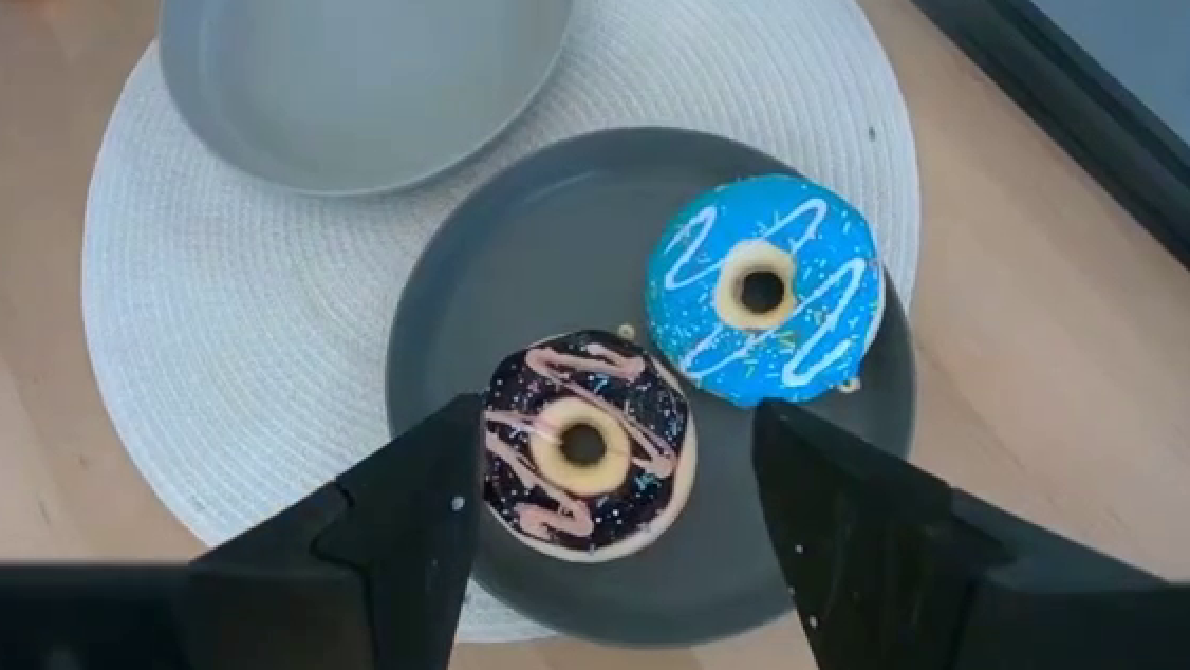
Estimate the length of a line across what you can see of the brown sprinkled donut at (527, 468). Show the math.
Physical span ~ 7.9 cm
Edges: (589, 330), (589, 563)
Apparent span = 563 - 330 = 233 px
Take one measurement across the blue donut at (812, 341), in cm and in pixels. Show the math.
Physical span ~ 7.9 cm
Edges: (645, 290), (884, 290)
Apparent span = 884 - 645 = 239 px
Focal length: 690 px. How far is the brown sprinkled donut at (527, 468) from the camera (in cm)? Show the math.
Depth = focal length * physical span / apparent span = 690 * 7.9 / 233 = 23.4 cm
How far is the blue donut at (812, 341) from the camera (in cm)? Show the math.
Depth = focal length * physical span / apparent span = 690 * 7.9 / 239 = 22.8 cm
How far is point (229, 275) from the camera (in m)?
0.304
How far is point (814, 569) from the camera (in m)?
0.087
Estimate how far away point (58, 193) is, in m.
0.329
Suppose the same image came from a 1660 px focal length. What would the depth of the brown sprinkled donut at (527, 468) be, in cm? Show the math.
Depth = focal length * physical span / apparent span = 1660 * 7.9 / 233 = 56.3 cm
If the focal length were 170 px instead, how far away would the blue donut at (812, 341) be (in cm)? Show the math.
Depth = focal length * physical span / apparent span = 170 * 7.9 / 239 = 5.6 cm
